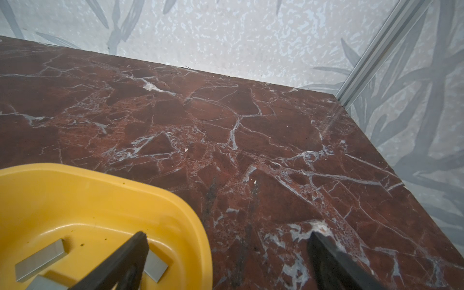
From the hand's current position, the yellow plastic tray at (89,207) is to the left.
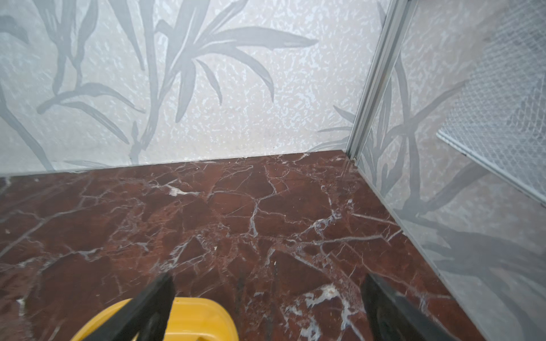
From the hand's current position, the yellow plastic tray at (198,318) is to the left.
